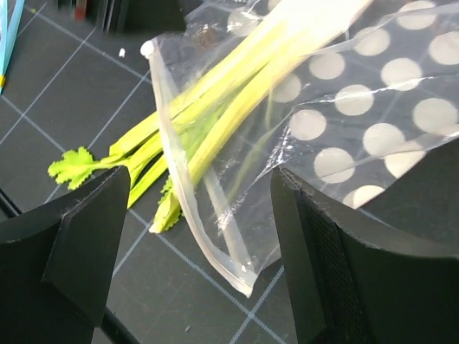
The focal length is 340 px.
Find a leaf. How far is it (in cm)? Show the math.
Pixel: (74, 169)
Endpoints: (57, 183), (88, 152)
Apparent span = sqrt((88 - 57)^2 + (183 - 152)^2) = 44 px
True span: about 4.3 cm
Depth = focal length * true span / apparent span = 340 * 4.3 / 44 = 33.2 cm
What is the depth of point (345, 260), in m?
0.071
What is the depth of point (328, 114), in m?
0.274
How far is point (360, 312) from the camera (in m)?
0.066
